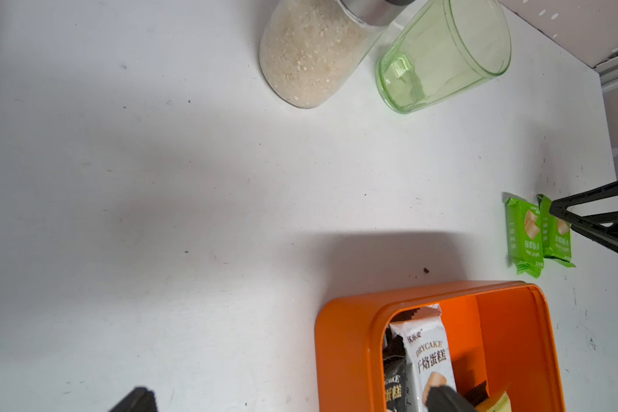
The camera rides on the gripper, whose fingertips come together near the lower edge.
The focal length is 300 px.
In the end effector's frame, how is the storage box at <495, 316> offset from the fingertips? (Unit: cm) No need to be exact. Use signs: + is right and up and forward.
+19, -10, +15

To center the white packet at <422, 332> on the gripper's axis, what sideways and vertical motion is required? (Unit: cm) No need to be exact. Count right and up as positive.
+9, -6

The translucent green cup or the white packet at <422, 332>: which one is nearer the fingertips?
white packet

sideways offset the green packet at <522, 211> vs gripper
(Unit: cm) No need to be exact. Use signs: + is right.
+25

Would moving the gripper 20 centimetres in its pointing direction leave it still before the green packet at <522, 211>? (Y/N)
Y.

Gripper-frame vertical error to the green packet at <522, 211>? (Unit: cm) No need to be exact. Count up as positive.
-4

